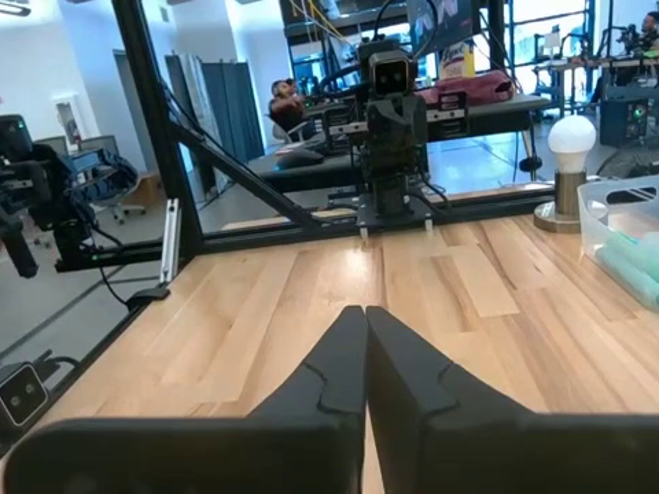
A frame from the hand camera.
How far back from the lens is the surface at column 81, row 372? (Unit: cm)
approx. 47.6cm
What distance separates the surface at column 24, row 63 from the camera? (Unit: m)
approx. 4.728m
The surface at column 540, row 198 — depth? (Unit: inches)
approx. 28.9in
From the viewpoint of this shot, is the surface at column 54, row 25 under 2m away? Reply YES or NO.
NO
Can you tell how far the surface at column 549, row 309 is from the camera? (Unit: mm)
approx. 448mm
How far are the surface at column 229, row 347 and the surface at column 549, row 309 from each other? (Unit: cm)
approx. 33.2cm
